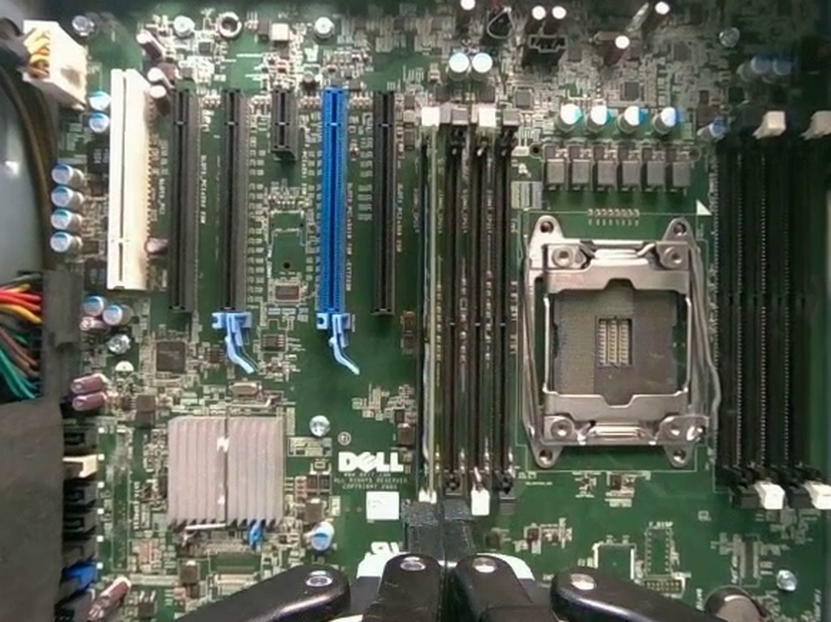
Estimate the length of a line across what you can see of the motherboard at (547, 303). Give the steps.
Physical span ≈ 30.7 cm
Edges: (83, 303), (821, 303)
Span in pixels = 821 - 83 = 738 px
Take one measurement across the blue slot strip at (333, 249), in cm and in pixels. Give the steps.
Physical span ≈ 11.0 cm
Edges: (326, 89), (338, 362)
Span in pixels = √((338 - 326)² + (362 - 89)²) = 273 px
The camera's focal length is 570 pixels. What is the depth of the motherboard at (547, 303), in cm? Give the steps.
Depth = focal length × physical span / span in pixels = 570 × 30.7 / 738 = 23.7 cm
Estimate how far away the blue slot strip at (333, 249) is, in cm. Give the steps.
Depth = focal length × physical span / span in pixels = 570 × 11.0 / 273 = 23.0 cm
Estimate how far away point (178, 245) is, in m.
0.225
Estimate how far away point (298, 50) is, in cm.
23.6
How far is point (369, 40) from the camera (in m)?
0.237
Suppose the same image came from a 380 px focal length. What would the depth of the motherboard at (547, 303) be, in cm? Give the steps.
Depth = focal length × physical span / span in pixels = 380 × 30.7 / 738 = 15.8 cm
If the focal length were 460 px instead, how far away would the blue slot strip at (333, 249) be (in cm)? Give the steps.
Depth = focal length × physical span / span in pixels = 460 × 11.0 / 273 = 18.5 cm
